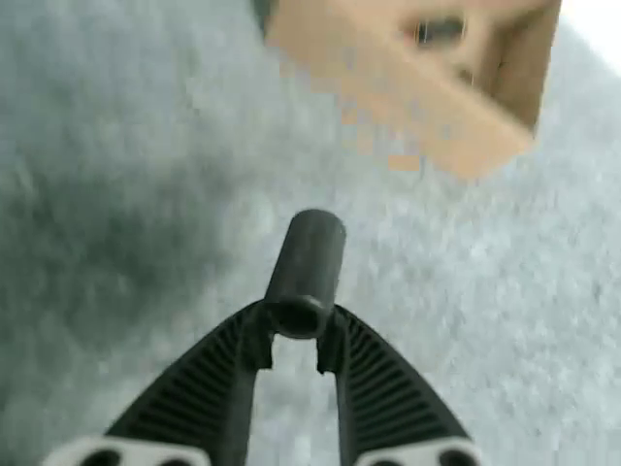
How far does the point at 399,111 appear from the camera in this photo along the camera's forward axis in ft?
0.83

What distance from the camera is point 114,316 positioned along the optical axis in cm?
17.4

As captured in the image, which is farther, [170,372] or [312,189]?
[312,189]

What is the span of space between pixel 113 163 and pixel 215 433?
14.7 cm

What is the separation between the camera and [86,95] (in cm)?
19.3

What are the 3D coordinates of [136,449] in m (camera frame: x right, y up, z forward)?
(-0.030, -0.035, 0.071)

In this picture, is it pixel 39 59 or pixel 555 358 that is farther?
pixel 555 358

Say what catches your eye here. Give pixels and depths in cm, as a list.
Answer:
- black sleeve (309, 254): 12.0 cm

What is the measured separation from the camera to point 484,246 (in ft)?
0.90

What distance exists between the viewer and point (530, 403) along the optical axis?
0.828 feet

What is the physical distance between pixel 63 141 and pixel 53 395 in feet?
0.33

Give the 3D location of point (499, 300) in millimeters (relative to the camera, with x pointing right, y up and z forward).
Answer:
(107, -41, 265)

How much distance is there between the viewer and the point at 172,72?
8.44 inches

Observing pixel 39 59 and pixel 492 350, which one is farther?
pixel 492 350

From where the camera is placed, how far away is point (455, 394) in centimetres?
23.2

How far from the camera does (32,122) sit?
0.596 feet

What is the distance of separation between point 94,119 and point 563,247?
297 millimetres

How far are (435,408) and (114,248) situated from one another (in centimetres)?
14.6
